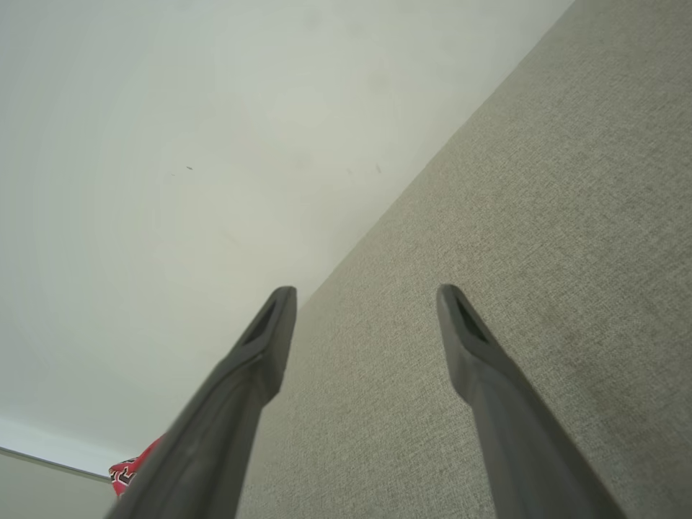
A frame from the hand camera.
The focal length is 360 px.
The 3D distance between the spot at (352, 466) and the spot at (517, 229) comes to 17.8 cm.
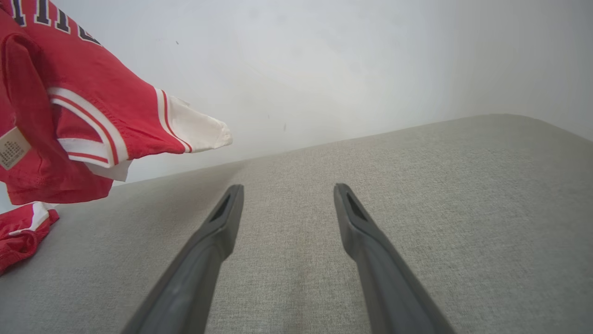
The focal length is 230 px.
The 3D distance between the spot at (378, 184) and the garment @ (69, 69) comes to 32.2 cm.
